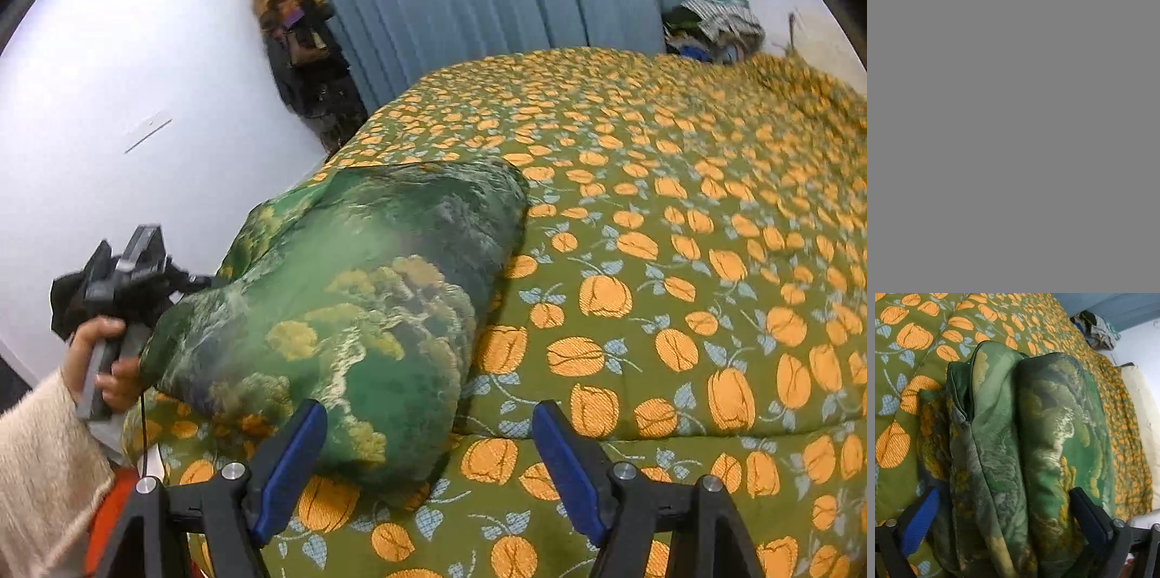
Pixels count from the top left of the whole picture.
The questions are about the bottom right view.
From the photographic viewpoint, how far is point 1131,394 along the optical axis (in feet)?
4.794

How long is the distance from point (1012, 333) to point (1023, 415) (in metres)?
0.278

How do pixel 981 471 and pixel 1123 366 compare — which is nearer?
pixel 981 471

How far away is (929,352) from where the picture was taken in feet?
0.506

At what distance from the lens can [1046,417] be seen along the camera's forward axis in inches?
3.99

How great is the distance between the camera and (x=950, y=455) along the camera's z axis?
0.115 m

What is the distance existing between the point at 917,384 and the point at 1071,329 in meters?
1.326

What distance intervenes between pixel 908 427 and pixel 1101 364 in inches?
72.93

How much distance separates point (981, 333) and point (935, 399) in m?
0.168

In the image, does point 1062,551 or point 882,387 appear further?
point 882,387

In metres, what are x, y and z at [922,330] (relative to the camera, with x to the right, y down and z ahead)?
(-0.114, -0.136, 0.149)

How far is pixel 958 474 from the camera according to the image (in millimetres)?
99

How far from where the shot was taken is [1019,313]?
386mm

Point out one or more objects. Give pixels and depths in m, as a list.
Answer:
- folded garment (1031, 439): 0.102 m

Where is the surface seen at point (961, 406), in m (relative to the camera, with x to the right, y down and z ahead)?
(-0.034, -0.018, 0.095)

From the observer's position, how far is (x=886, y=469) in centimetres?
10.0

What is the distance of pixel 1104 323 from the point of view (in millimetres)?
1780

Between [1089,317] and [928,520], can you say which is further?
[1089,317]
